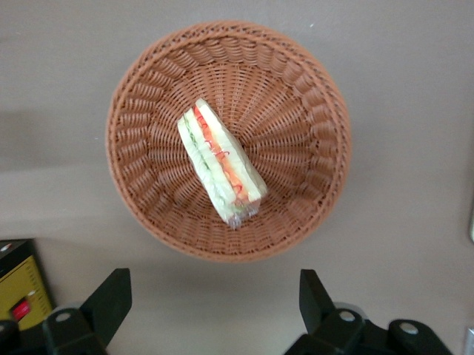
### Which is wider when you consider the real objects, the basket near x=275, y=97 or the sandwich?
basket

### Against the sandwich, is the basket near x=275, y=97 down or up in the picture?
up

